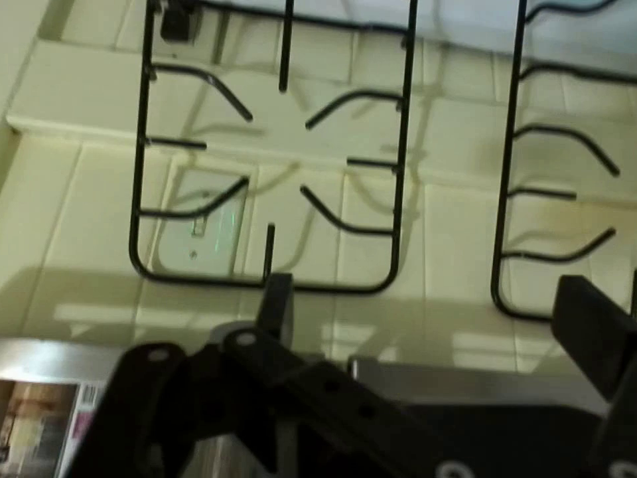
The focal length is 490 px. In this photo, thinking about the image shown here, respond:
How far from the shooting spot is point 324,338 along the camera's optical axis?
16.49 inches

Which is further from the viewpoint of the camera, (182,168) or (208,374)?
(182,168)

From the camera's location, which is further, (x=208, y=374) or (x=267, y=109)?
(x=267, y=109)

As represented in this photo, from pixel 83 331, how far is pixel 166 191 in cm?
14.1

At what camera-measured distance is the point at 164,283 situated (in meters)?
0.42

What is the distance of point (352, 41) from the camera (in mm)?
540

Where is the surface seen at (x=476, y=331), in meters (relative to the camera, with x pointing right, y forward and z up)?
(0.142, 0.434, -0.083)

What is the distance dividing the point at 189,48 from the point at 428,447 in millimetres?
521

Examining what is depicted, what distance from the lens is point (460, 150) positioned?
49.2 cm

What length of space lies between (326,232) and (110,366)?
216 millimetres

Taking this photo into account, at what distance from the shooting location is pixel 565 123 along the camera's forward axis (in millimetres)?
520

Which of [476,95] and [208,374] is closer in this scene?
[208,374]

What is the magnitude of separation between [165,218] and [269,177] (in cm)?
10.3

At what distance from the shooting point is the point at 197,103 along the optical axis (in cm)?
48.2

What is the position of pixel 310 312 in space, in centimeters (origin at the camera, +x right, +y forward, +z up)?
(-0.7, 42.6, -6.4)

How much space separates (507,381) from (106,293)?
0.33 metres

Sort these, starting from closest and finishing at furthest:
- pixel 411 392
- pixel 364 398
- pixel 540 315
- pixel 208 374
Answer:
pixel 364 398, pixel 208 374, pixel 411 392, pixel 540 315

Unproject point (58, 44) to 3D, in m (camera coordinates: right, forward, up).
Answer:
(-0.260, 0.497, 0.196)

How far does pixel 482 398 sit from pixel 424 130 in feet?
0.91

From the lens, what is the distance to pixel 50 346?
0.32 m

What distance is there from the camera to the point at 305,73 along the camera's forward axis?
517 millimetres

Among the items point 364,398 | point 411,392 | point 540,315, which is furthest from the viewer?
point 540,315

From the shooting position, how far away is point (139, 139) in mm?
445
